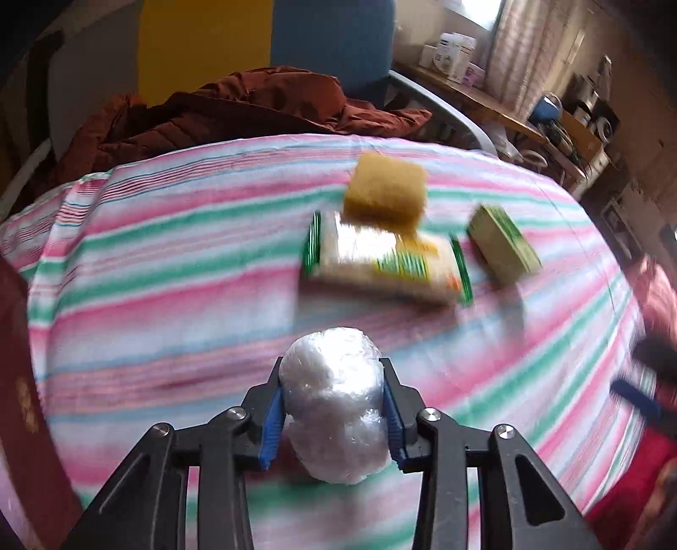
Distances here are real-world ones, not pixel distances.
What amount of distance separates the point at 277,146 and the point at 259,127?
0.297 feet

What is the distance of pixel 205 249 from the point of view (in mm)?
151

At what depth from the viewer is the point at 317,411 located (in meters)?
0.08

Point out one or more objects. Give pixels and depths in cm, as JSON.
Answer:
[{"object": "noodle packet", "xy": [381, 264], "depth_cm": 14.2}, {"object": "yellow sponge", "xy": [385, 192], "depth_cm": 15.7}, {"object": "green box", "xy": [504, 245], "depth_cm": 16.8}, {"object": "plastic-wrapped ball", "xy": [334, 401], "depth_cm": 8.0}]

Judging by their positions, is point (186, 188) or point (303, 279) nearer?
point (303, 279)

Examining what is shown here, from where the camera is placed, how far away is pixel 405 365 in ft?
0.45

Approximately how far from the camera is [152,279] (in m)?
0.13

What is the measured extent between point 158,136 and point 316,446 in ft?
1.25

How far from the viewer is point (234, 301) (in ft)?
0.45

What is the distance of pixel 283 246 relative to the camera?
16.2 centimetres

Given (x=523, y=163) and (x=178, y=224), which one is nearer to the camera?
(x=178, y=224)

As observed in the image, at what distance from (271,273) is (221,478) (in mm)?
119

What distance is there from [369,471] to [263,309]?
0.317ft

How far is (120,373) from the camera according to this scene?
103mm

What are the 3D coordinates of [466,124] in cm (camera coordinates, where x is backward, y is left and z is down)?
(-42.9, -29.8, -37.9)

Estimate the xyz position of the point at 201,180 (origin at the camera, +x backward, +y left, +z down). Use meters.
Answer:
(-0.184, 0.110, -0.096)

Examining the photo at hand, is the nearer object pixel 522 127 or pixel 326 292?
pixel 326 292

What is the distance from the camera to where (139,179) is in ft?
0.58
